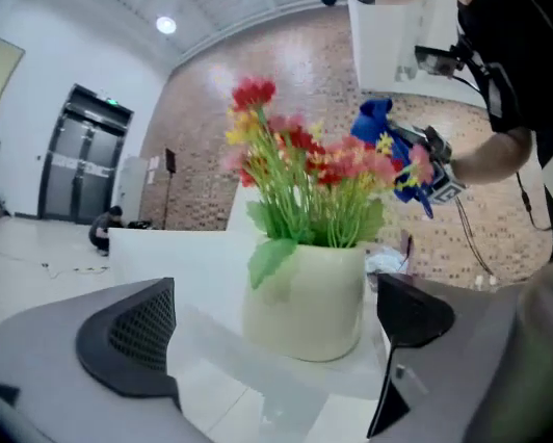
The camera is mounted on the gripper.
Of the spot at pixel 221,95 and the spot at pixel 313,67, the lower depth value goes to the spot at pixel 313,67.
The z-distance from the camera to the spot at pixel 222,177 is 6.8 ft.
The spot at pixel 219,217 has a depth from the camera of 6.7 ft.
